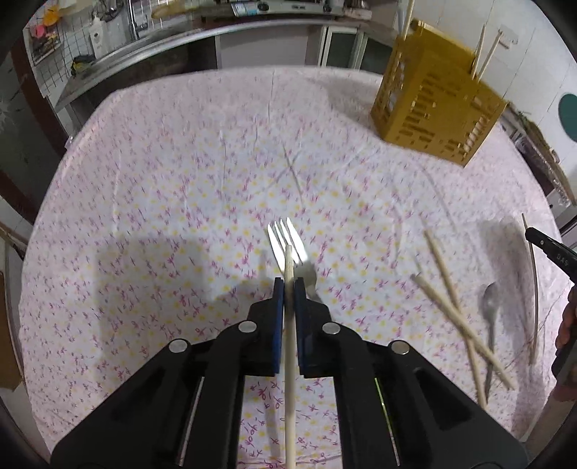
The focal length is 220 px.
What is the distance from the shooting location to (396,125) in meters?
0.219

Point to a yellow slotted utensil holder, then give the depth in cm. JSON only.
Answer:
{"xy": [433, 105], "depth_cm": 18.3}

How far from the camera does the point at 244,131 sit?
22.3cm

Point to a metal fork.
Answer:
(306,274)

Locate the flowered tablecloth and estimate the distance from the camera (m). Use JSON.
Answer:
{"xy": [180, 180], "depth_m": 0.185}

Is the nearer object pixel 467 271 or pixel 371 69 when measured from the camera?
pixel 467 271

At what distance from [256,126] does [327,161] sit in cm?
9.1

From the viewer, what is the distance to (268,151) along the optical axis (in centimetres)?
21.1

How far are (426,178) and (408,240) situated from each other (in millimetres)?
99

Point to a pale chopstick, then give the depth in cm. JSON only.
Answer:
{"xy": [289, 361], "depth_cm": 10.5}

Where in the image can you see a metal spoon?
(489, 307)

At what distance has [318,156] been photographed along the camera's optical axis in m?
0.214

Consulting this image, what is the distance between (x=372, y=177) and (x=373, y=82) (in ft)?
0.876

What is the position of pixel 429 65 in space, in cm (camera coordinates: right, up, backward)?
(14.2, 16.5, -14.3)

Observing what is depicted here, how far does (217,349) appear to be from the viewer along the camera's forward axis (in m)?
0.067

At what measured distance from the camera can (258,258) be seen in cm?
16.1

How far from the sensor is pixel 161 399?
0.042 metres

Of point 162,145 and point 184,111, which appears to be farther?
point 184,111

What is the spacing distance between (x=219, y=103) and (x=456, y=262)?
0.333m

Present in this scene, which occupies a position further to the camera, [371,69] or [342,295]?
[371,69]

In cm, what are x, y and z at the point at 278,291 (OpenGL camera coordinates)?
(-0.5, -3.0, -10.8)

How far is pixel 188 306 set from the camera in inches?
5.46
